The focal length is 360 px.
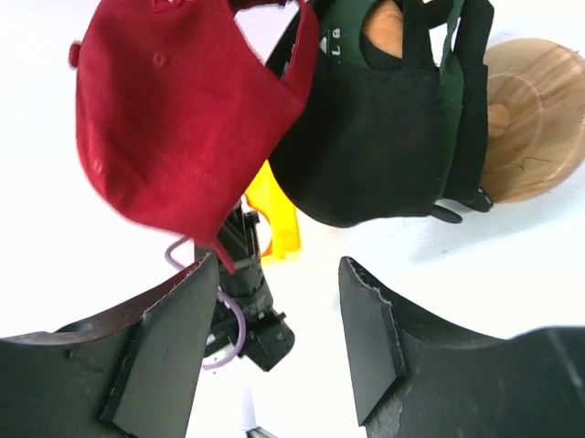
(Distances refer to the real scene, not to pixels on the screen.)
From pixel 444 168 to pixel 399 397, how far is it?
168 millimetres

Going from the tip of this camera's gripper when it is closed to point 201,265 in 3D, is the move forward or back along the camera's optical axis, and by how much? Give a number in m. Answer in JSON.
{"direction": "back", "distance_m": 0.020}

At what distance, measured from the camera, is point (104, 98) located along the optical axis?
220 mm

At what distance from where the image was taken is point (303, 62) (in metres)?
0.21

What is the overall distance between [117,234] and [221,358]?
0.62 m

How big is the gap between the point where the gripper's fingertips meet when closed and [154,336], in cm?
7.3

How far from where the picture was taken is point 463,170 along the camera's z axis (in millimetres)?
212

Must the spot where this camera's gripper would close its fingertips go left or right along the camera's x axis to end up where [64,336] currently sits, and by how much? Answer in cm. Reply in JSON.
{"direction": "left", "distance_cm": 3.6}

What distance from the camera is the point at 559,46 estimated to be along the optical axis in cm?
29.8

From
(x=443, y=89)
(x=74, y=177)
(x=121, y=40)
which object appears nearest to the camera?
(x=443, y=89)

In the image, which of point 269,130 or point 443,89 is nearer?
point 443,89

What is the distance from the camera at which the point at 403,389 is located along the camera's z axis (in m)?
0.07

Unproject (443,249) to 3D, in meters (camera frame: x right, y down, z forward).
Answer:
(0.180, 0.030, 0.426)

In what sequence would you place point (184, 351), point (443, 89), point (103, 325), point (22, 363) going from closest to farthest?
point (22, 363) < point (103, 325) < point (184, 351) < point (443, 89)

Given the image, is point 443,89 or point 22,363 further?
point 443,89

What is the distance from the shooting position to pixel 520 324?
1.149 ft

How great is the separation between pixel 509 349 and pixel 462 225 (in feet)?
1.32

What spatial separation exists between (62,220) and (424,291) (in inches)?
34.10

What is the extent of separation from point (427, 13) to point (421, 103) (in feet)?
0.18

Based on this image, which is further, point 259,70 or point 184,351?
point 259,70

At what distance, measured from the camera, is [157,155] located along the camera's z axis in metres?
0.23

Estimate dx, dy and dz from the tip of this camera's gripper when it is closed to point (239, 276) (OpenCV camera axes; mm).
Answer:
(-55, 43, 258)

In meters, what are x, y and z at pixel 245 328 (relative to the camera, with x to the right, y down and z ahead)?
(-0.059, 0.130, 0.448)

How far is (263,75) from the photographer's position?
8.29 inches

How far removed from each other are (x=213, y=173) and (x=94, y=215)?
2.759ft

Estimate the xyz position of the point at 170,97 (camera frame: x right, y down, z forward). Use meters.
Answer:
(-0.076, -0.079, 0.221)

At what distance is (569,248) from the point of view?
1.023ft
